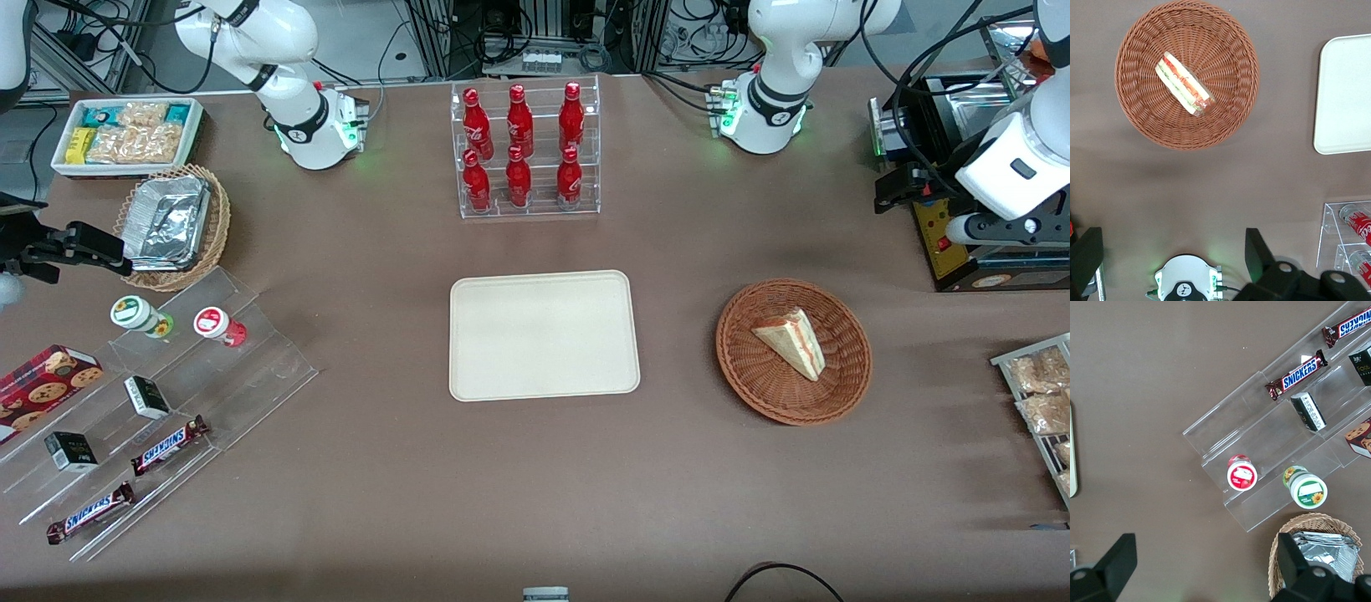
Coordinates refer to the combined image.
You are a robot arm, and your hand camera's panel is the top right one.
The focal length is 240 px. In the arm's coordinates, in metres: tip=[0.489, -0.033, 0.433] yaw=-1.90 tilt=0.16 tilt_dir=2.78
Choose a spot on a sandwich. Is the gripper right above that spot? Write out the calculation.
Sandwich: pixel (1184, 84)
Spot straight below the gripper: (1188, 118)
Error right in the image ≈ -0.005 m
Error up in the image ≈ 0.080 m
Image right, in the arm's axes = (cos(yaw), sin(yaw)) = (cos(-1.90), sin(-1.90)) = (-0.323, -0.946)
Image up, in the arm's axes = (-sin(yaw), cos(yaw)) = (0.946, -0.323)
Move = error right × image right + error up × image up = -0.005 × (-0.323, -0.946) + 0.080 × (0.946, -0.323) = (0.077, -0.021) m
Target = tip + move = (0.489, -0.033) + (0.077, -0.021) = (0.566, -0.054) m
Length of the move = √(0.077² + (-0.021)²) = 0.080 m
Lined up (within 0.02 m)? 0.080 ≥ 0.02, so no
